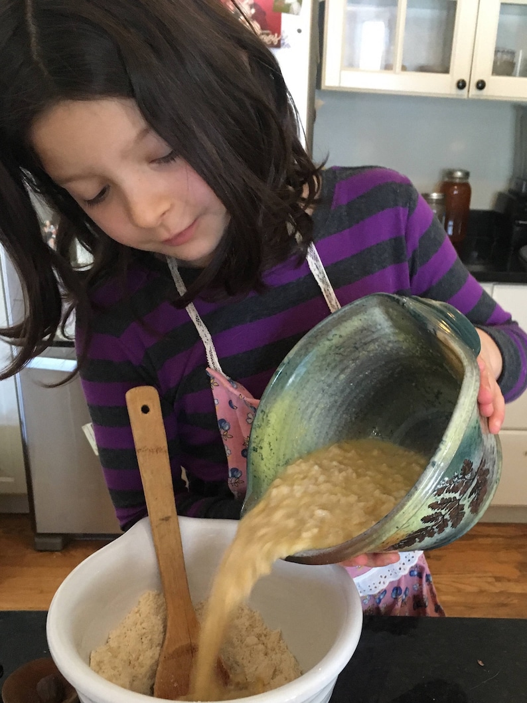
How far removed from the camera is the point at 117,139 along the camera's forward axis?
1.64 ft

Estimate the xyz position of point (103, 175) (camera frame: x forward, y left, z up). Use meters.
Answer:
(0.53, 0.14, 0.16)

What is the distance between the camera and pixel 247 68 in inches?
21.8

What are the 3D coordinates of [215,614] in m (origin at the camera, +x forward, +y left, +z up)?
(0.50, 0.04, -0.23)

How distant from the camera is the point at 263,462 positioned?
0.57 meters

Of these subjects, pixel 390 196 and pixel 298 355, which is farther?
pixel 390 196

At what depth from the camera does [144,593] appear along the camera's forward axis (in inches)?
22.6

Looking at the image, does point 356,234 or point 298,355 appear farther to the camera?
point 356,234

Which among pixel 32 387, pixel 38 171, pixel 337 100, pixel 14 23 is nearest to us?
pixel 14 23

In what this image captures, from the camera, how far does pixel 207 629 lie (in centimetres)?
51

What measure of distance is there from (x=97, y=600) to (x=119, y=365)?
29 centimetres

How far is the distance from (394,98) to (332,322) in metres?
1.70

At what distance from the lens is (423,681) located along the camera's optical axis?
21.3 inches

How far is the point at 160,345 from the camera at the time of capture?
0.72 metres

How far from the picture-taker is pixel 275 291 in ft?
2.33

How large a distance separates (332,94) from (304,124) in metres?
0.58

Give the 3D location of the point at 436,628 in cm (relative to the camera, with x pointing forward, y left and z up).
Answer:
(60, -18, -28)

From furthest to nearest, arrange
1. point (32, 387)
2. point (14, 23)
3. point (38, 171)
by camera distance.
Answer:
point (32, 387) → point (38, 171) → point (14, 23)

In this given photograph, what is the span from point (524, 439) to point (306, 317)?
1.33 meters

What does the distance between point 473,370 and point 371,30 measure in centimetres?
156

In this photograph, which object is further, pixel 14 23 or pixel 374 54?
pixel 374 54

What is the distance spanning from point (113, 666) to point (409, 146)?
1.92 m

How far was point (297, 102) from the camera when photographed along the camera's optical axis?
4.71ft
